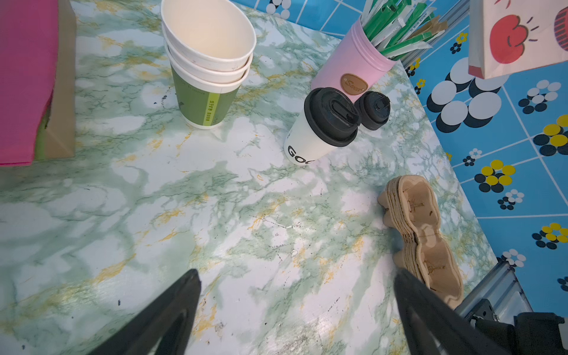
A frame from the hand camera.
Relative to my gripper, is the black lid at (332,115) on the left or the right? Looks like right.
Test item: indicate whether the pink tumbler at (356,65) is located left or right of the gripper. The answer is right.
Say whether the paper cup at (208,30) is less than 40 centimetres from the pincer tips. Yes.
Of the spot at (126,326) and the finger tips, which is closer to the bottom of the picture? The spot at (126,326) is nearer the bottom of the picture than the finger tips.
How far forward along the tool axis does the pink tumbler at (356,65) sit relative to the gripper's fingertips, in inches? Around 13.1 inches to go.
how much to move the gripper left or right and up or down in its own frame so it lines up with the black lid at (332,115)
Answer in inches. Move 2.1 inches to the right and 1.0 inches up.
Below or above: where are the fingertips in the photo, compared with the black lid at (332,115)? The fingertips appear below the black lid at (332,115) in the photo.
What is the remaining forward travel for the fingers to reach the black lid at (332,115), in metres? About 0.207 metres along the axis.
